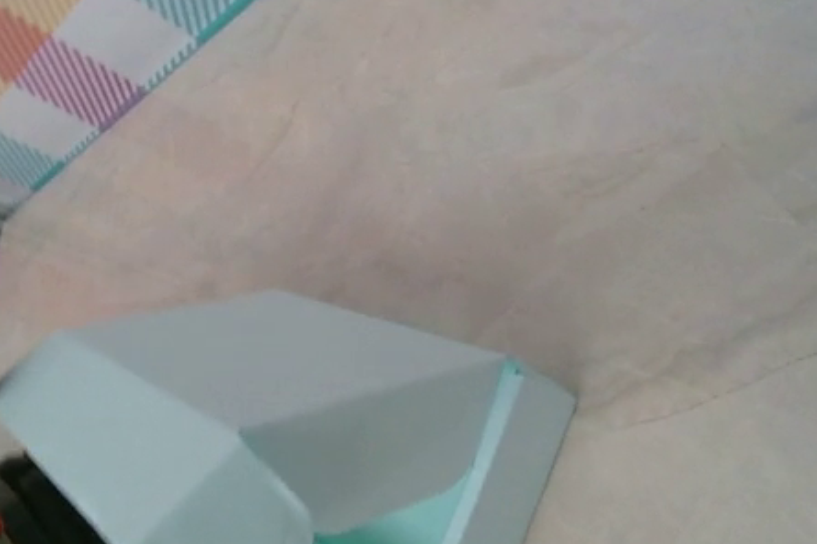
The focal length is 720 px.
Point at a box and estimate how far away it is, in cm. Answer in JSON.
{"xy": [285, 423], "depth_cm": 18.2}
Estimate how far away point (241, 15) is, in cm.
52.7
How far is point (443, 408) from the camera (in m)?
0.217
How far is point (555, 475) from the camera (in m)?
0.257
